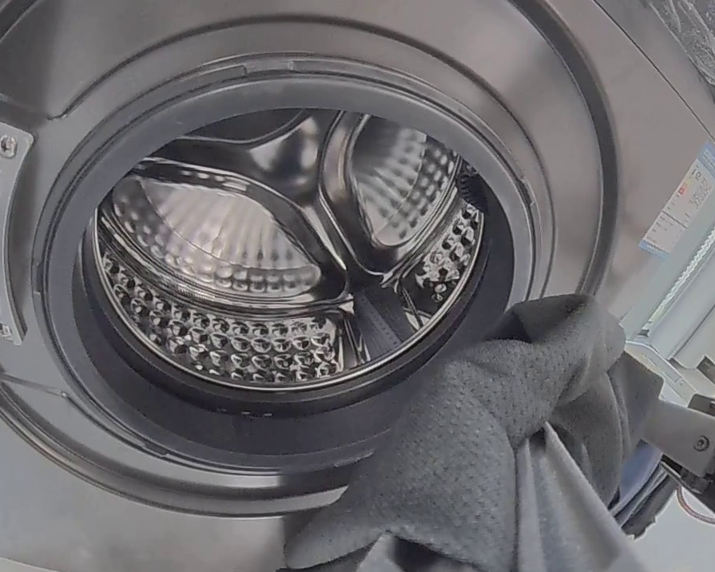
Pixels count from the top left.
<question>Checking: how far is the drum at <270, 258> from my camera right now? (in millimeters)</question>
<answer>In this image, the depth of the drum at <270, 258> is roughly 580mm.</answer>
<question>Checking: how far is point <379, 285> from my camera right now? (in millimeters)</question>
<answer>In this image, the depth of point <379, 285> is roughly 651mm.</answer>
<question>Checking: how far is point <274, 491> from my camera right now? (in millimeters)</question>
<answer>In this image, the depth of point <274, 491> is roughly 384mm.</answer>
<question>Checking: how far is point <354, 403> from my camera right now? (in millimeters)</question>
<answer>In this image, the depth of point <354, 403> is roughly 408mm.</answer>
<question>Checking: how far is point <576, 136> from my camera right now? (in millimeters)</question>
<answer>In this image, the depth of point <576, 136> is roughly 223mm.</answer>
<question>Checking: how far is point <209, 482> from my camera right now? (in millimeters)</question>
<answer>In this image, the depth of point <209, 482> is roughly 352mm.</answer>
